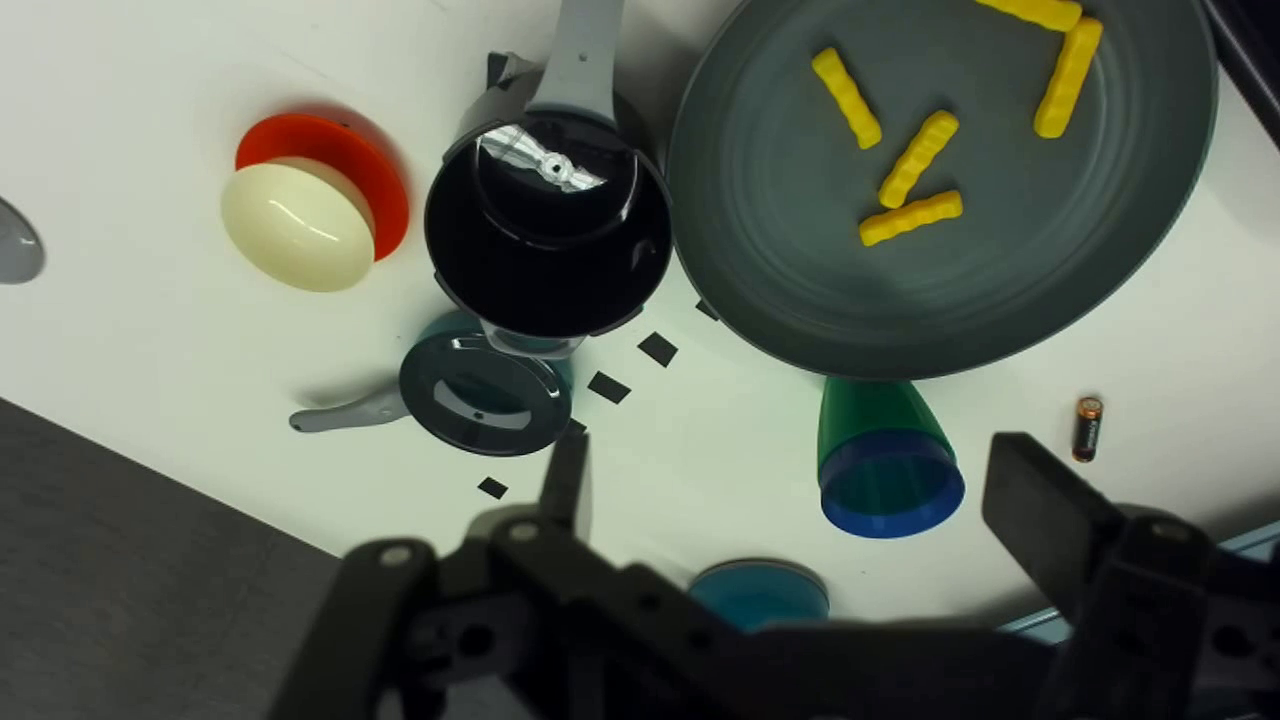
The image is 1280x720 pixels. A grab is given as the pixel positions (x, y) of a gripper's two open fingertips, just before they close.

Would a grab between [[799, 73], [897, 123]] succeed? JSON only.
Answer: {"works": false, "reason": "slips"}

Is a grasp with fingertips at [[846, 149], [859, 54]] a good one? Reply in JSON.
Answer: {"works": false, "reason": "slips"}

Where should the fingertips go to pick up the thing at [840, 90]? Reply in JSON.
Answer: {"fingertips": [[817, 115], [878, 75]]}

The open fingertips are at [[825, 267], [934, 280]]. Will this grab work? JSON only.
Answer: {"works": false, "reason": "misses"}

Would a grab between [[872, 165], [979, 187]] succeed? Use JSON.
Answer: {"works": true}

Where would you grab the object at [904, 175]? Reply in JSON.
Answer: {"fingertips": [[866, 170], [978, 199]]}

